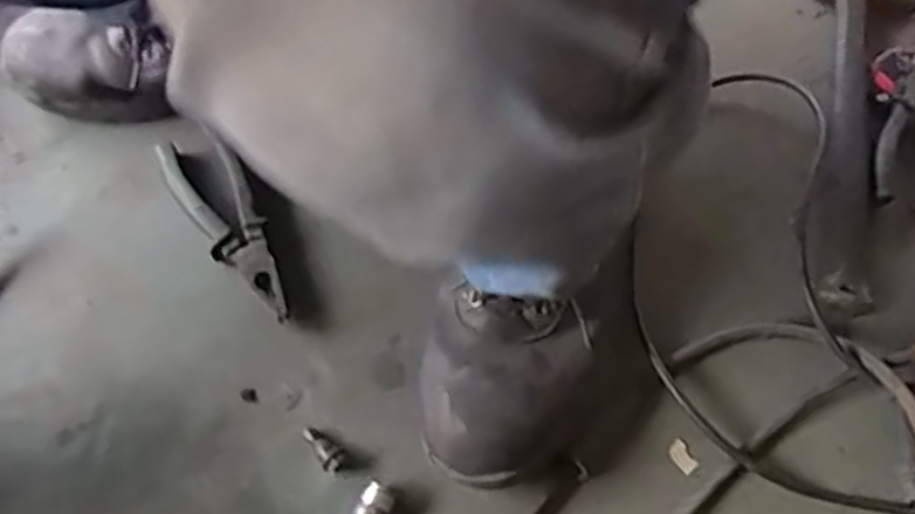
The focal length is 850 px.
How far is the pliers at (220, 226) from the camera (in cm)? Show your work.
Opposite edges: (193, 153), (287, 322)
Physical size across the view ≈ 14.2 cm
Size in the image = √((287 − 193)² + (322 − 153)²) = 193 px
Distance = focal length × physical size ÷ size in the image = 850 × 14.2 ÷ 193 = 62.5 cm
